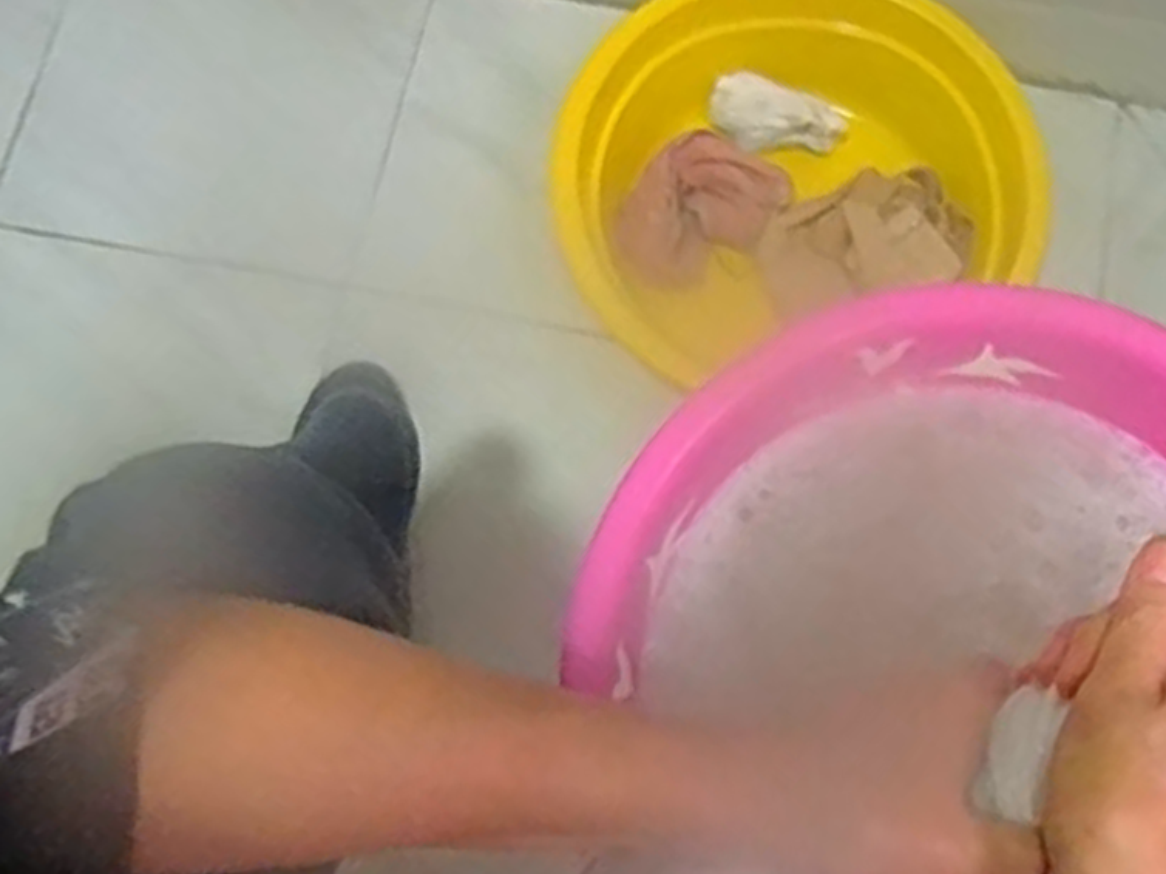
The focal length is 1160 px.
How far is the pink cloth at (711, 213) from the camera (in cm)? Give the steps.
Edge pixels: (742, 149), (640, 281)
Actual span ≈ 13.9 cm
Span in pixels = √((742 − 640)² + (281 − 149)²) = 167 px
Depth = focal length × actual span ÷ span in pixels = 1160 × 13.9 ÷ 167 = 96.6 cm
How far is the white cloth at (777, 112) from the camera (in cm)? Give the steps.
Edge pixels: (710, 93), (840, 141)
Actual span ≈ 11.9 cm
Span in pixels = √((840 − 710)² + (141 − 93)²) = 139 px
Depth = focal length × actual span ÷ span in pixels = 1160 × 11.9 ÷ 139 = 99.3 cm
